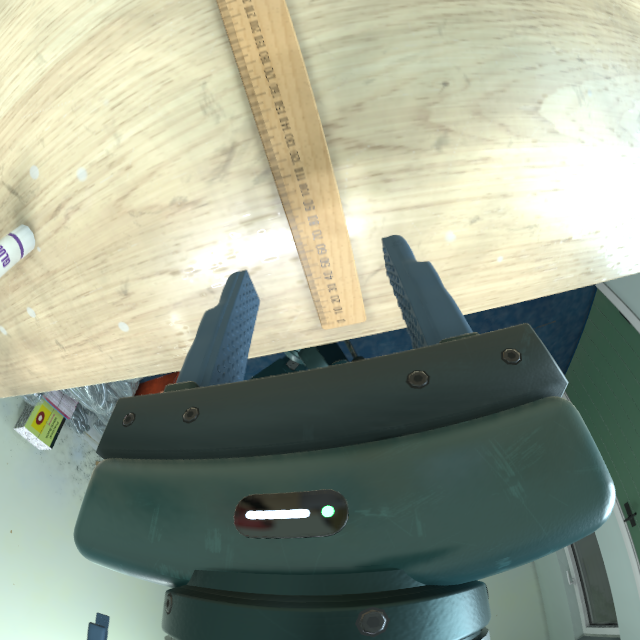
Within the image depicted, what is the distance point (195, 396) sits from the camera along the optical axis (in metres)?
0.07

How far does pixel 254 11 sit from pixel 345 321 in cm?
21.1

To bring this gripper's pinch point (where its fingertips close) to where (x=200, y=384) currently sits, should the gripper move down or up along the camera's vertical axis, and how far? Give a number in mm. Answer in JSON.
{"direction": "down", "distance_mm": 44}

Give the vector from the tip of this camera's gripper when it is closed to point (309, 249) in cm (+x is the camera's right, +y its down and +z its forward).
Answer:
(-0.5, -2.0, 4.4)

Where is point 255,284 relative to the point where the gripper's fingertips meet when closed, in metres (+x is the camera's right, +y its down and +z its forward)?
(-0.043, 0.000, 0.063)

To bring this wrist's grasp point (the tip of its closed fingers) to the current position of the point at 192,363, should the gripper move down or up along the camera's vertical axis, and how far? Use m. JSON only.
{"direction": "down", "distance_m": 0.039}

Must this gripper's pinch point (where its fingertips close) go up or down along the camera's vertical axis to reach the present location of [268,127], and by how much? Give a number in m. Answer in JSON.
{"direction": "up", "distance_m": 0.080}

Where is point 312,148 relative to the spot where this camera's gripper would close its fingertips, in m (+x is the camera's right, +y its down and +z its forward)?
(-0.003, -0.070, 0.004)

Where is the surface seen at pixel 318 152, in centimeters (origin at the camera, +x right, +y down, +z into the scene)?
(-0.1, -9.2, 15.6)

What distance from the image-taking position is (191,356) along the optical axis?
104 mm

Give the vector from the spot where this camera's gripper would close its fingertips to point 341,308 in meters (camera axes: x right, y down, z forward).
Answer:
(0.017, 0.016, 0.073)

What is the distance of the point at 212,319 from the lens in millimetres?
119

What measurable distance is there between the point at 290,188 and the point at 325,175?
0.070 ft

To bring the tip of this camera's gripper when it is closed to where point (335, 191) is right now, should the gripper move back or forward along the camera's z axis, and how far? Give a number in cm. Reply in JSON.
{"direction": "forward", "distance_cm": 2.0}

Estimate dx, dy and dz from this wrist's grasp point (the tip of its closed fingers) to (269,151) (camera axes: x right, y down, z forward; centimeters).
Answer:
(-2.7, -6.9, 0.4)

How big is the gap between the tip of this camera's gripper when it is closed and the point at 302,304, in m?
0.08

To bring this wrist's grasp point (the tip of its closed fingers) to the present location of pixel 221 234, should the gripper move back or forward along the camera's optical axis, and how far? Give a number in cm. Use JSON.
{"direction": "forward", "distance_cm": 3.8}

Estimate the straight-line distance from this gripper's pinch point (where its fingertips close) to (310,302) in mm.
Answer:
74

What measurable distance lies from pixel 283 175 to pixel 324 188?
0.081ft

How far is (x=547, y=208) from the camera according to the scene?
17.4 centimetres
